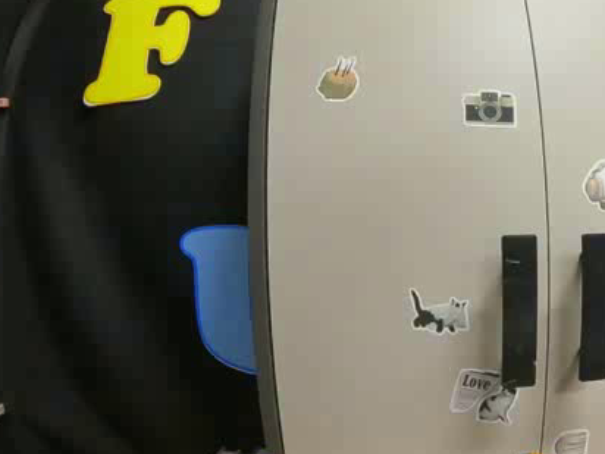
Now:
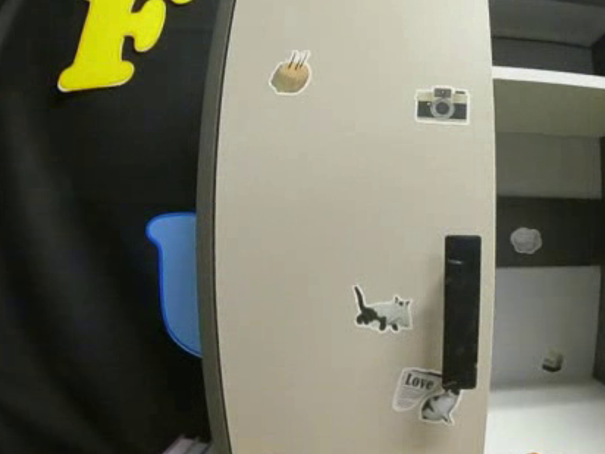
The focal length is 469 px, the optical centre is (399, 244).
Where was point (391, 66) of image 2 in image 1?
[436, 71]
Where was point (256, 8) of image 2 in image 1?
[296, 16]
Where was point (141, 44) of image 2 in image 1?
[167, 57]
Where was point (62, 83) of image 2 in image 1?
[87, 97]
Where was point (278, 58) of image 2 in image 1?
[324, 64]
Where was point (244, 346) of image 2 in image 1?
[299, 353]
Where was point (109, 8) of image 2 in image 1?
[131, 21]
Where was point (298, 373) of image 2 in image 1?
[355, 379]
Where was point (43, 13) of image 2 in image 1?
[64, 27]
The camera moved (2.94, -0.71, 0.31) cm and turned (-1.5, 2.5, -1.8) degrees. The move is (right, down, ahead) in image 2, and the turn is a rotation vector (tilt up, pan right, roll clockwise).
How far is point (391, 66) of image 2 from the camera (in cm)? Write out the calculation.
Match in image 1: (436, 71)
Lens distortion: too large to triangulate
Depth by eye ≈ 39.5 cm
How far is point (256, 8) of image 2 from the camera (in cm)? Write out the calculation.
Match in image 1: (296, 16)
Lens distortion: too large to triangulate
Depth by eye ≈ 38.9 cm
